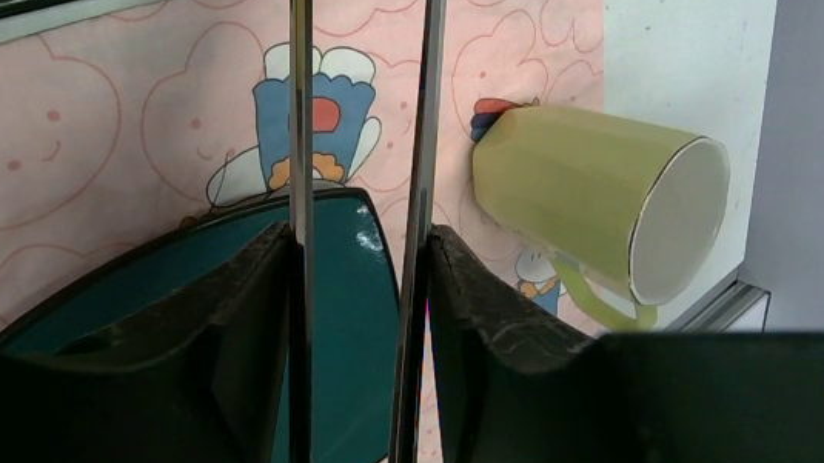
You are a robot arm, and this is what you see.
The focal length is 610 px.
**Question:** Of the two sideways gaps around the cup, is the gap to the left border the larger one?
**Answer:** yes

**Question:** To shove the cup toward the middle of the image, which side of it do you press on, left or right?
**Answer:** right

